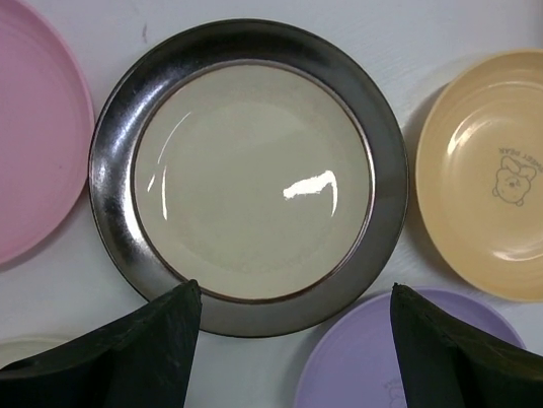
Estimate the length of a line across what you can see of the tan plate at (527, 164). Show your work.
Real size: about 20.0 cm
Opposite edges: (525, 51), (525, 300)
Apparent size = 300 - 51 = 249 px
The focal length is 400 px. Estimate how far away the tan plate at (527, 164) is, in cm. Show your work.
Depth = focal length * real size / apparent size = 400 * 20.0 / 249 = 32.1 cm
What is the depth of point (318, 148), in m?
0.31
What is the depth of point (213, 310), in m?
0.29
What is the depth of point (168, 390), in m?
0.11
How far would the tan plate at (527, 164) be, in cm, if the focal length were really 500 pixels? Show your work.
Depth = focal length * real size / apparent size = 500 * 20.0 / 249 = 40.2 cm
